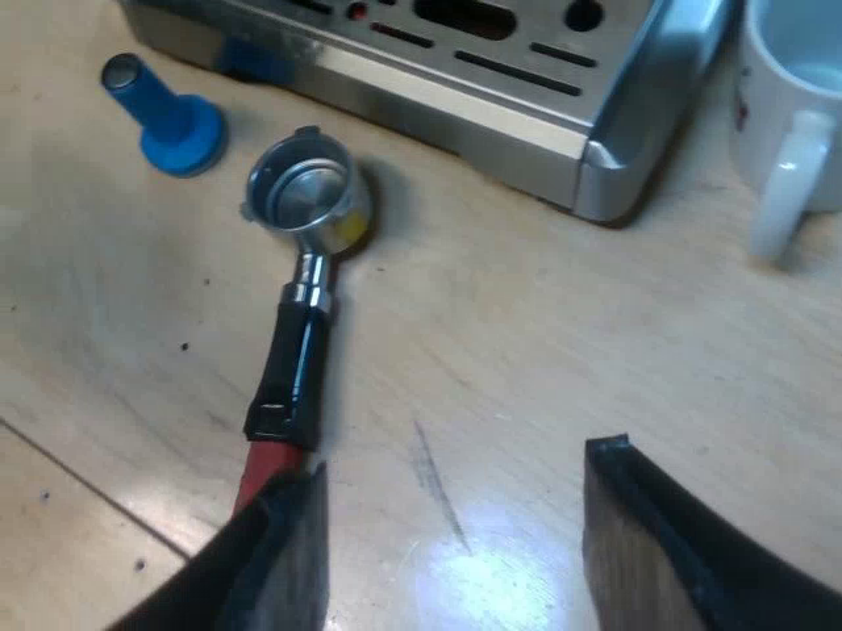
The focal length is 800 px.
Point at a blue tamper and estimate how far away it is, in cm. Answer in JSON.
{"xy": [165, 121], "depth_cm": 44.1}
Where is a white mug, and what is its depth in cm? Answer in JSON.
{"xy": [790, 118], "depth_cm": 31.8}
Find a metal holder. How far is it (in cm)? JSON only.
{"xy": [309, 197], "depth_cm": 42.2}
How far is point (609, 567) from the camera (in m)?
0.11
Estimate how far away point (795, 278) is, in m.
0.37
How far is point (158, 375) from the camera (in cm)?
43.4
